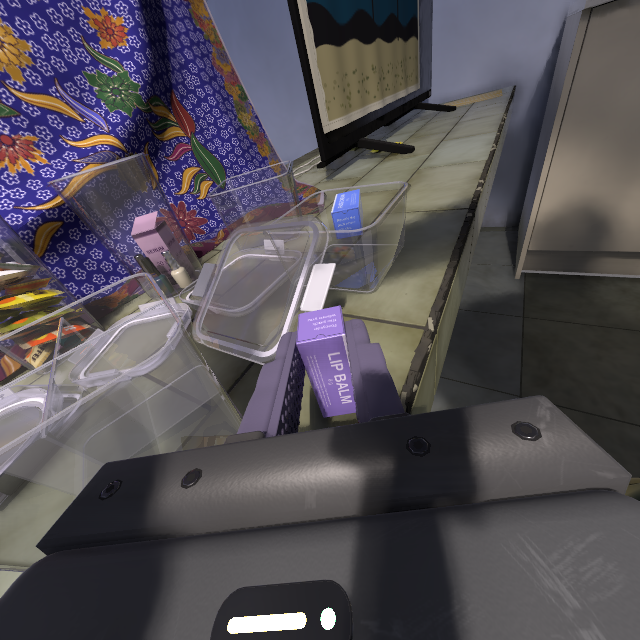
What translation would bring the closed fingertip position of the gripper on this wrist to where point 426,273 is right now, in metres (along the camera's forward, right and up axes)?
(0.132, 0.111, 0.062)

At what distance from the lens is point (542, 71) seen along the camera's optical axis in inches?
47.08

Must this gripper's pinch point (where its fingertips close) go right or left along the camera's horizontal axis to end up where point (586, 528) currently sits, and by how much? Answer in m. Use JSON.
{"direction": "right", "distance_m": 0.034}

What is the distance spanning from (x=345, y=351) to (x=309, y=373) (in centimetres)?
2.5

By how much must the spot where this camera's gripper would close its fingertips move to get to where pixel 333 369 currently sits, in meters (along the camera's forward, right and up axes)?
(-0.006, 0.005, -0.015)

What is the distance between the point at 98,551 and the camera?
5.0 cm

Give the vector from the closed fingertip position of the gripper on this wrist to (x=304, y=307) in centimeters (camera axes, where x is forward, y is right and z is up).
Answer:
(6.0, -1.5, 2.2)

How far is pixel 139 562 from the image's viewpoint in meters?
0.046

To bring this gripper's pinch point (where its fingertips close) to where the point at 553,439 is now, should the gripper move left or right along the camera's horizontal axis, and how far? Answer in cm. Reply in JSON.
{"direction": "right", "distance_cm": 4.0}

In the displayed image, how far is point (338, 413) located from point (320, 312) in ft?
0.218

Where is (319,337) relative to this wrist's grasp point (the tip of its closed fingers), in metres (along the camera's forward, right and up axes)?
(-0.017, -0.003, 0.003)

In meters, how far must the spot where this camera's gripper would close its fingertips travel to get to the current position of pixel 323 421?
0.065

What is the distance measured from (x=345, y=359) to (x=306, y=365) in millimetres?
21

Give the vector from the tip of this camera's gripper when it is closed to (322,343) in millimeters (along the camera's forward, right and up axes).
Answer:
(-17, -2, 0)

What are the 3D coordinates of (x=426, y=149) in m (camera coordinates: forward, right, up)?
(0.711, 0.286, 0.458)

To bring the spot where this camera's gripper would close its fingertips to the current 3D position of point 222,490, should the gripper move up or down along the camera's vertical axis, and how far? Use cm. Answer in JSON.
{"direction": "down", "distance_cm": 2.4}

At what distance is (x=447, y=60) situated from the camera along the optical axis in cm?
131.5

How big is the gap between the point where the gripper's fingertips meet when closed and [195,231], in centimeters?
53.6

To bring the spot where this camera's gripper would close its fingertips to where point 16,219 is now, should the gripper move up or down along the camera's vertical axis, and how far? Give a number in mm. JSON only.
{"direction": "up", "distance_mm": 147}

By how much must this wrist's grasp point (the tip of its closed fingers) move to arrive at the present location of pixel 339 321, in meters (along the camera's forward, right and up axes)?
(-0.010, 0.008, 0.011)
